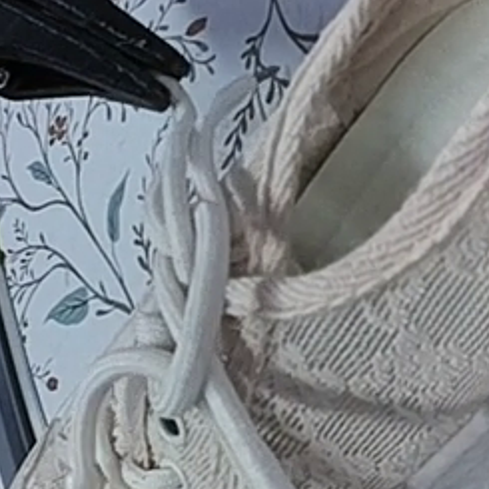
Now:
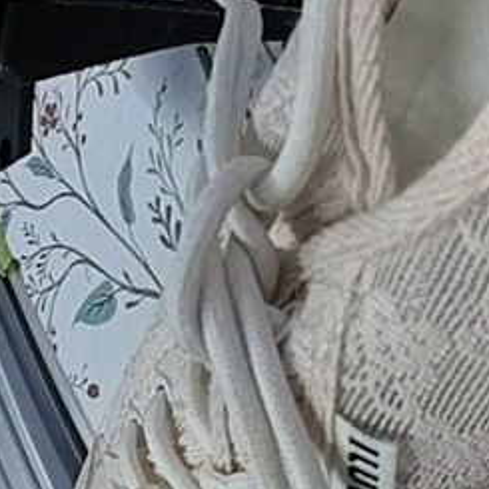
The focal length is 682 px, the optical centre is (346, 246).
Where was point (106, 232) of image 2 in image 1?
[91, 244]
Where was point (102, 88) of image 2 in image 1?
[111, 113]
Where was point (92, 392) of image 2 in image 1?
[51, 384]
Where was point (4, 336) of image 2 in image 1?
out of view
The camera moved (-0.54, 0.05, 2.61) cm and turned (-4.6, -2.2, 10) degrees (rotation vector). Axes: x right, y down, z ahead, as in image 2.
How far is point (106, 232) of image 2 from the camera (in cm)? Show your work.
Match in image 1: (91, 244)
Lens distortion: too large to triangulate
Depth ~ 24.0 cm
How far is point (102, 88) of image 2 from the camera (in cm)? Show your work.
Match in image 1: (111, 113)
Lens distortion: too large to triangulate
Depth ~ 24.9 cm
